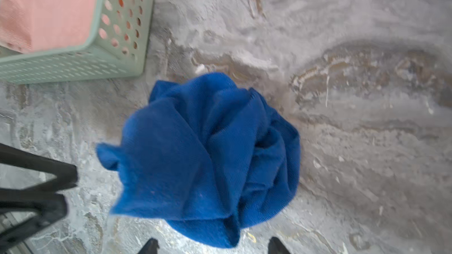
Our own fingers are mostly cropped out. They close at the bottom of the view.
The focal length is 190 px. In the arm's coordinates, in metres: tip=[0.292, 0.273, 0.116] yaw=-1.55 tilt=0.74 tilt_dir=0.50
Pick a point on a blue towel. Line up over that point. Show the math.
Blue towel: at (224, 166)
Spot straight below the gripper: (243, 220)
Error right in the picture ≈ -0.004 m
Error up in the picture ≈ 0.040 m
Picture right, in the arm's axes = (cos(yaw), sin(yaw)) = (cos(-1.55), sin(-1.55)) = (0.021, -1.000)
Picture up, in the arm's axes = (-sin(yaw), cos(yaw)) = (1.000, 0.021)
Move = error right × picture right + error up × picture up = -0.004 × (0.021, -1.000) + 0.040 × (1.000, 0.021) = (0.040, 0.005) m
Target = tip + move = (0.292, 0.273) + (0.040, 0.005) = (0.332, 0.278) m
Distance to move = √(0.040² + 0.005²) = 0.040 m
Lined up already (within 0.02 m)? 0.040 ≥ 0.02, so no
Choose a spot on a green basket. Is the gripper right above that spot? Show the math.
Green basket: at (110, 55)
Spot straight below the gripper: (243, 220)
Error right in the picture ≈ -0.136 m
Error up in the picture ≈ 0.154 m
Picture right, in the arm's axes = (cos(yaw), sin(yaw)) = (cos(-1.55), sin(-1.55)) = (0.021, -1.000)
Picture up, in the arm's axes = (-sin(yaw), cos(yaw)) = (1.000, 0.021)
Move = error right × picture right + error up × picture up = -0.136 × (0.021, -1.000) + 0.154 × (1.000, 0.021) = (0.151, 0.139) m
Target = tip + move = (0.292, 0.273) + (0.151, 0.139) = (0.443, 0.412) m
Distance to move = √(0.151² + 0.139²) = 0.205 m
Lined up (within 0.02 m)? 0.205 ≥ 0.02, so no
